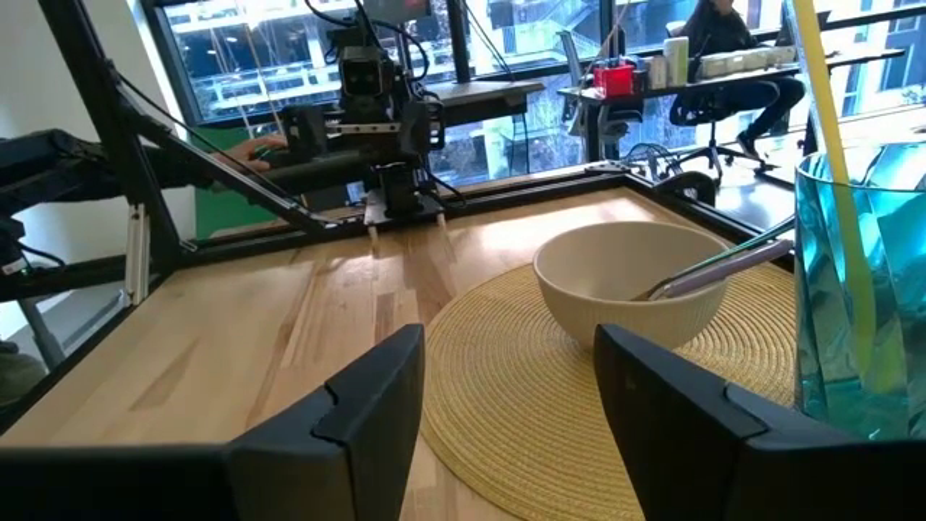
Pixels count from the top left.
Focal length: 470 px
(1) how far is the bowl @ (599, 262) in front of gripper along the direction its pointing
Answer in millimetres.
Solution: 307 mm.
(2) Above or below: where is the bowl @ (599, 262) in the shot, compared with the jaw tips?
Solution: Above.
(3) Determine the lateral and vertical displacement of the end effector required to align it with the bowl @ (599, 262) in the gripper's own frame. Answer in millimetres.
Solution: 107 mm right; 96 mm down.
